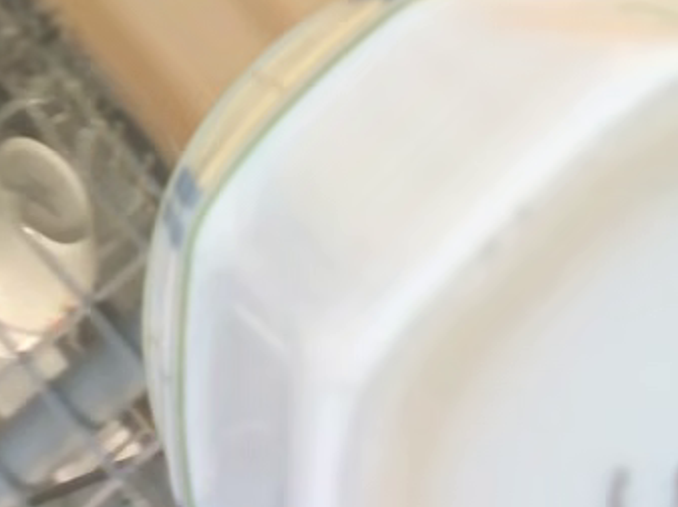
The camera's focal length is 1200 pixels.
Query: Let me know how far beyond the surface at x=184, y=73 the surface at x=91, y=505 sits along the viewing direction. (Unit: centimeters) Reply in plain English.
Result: Estimated 25.7 cm.
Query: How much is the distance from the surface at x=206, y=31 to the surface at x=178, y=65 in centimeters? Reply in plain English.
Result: Looks like 0.8 cm.
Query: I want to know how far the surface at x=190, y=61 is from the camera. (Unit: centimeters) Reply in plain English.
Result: That's 19.1 cm.
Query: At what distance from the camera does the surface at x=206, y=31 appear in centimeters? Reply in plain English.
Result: I'd say 19.3 cm.
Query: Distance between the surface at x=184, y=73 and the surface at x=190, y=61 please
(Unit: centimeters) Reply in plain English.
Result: Somewhere around 0.2 cm.
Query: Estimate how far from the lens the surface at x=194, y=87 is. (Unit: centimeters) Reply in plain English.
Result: Depth: 19.1 cm.
